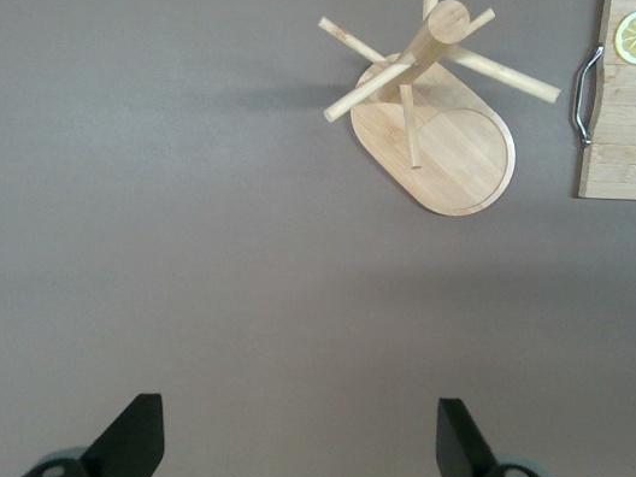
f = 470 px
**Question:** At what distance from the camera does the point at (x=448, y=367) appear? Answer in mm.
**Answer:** 611 mm.

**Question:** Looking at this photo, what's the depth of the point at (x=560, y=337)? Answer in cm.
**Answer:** 60.2 cm.

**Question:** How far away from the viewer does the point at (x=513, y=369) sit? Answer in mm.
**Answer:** 610 mm.

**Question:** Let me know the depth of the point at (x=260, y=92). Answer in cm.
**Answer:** 55.9 cm.

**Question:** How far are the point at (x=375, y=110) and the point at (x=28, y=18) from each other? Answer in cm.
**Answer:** 41.5 cm.

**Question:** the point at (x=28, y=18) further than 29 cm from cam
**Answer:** Yep.

